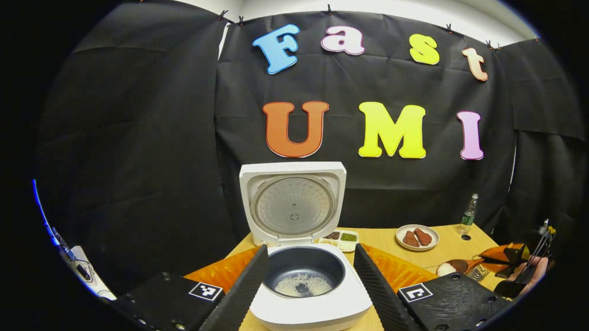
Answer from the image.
depth of the orange mat at pixel column 395, row 272
(Unit: centimeters) Just the number.
8.6
Please report the distance between the lens and the small divided tray at pixel column 341, row 238. (Unit: centimeters) Just the number.
67.0
How far from the camera would you say the rice cooker at pixel column 308, row 281 is (centimeters)? Just the number.
39.8
What is the depth value of the bottle at pixel column 468, row 214 (centimeters)? Just the number.
51.5
What distance is the spot at pixel column 327, row 81 from the camera at (centimeters)? Just the number.
77.7
Find the distance between the spot at pixel column 319, row 162 and the camera. (Unit: centimeters) Just the number.
39.4
Which is the closer of the two, the spot at pixel column 251, row 41 or the spot at pixel column 438, row 86?
spot at pixel column 438, row 86
